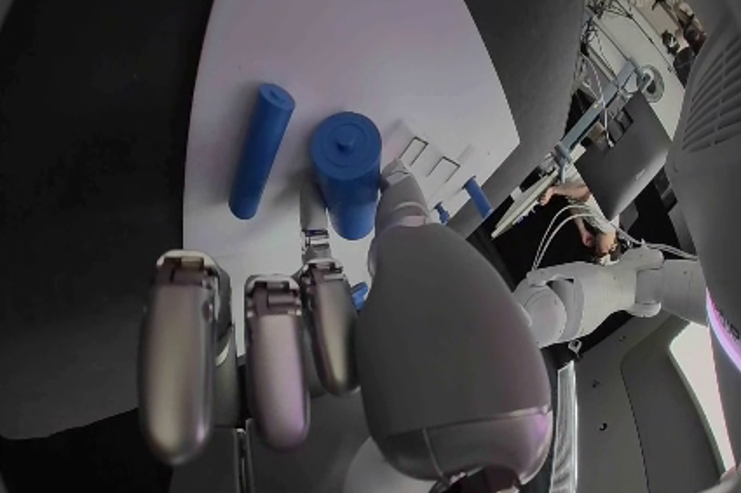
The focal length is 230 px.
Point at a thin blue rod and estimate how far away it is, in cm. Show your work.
Position in the image: (258, 147)
Edges: (242, 219), (278, 88)
Apparent span = sqrt((278 - 242)**2 + (219 - 88)**2) = 136 px
Actual span ~ 4.9 cm
Depth = focal length * actual span / apparent span = 230 * 4.9 / 136 = 8.3 cm
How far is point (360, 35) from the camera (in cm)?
8.1
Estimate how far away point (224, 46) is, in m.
0.06
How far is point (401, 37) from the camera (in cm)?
9.1
